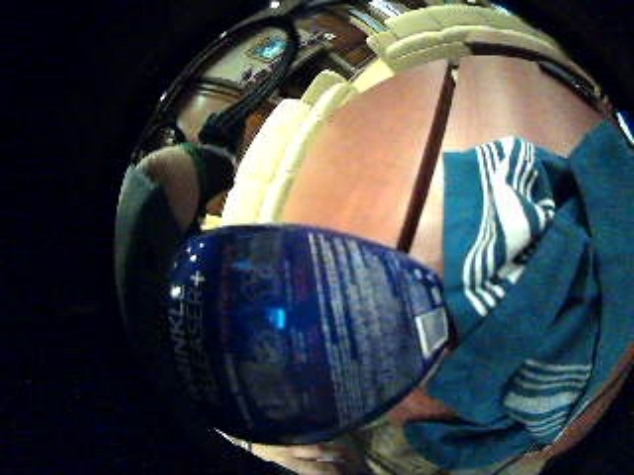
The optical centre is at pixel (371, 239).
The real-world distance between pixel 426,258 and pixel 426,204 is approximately 62 millimetres.
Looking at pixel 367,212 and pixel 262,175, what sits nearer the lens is pixel 367,212.
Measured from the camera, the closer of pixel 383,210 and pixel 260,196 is pixel 383,210.
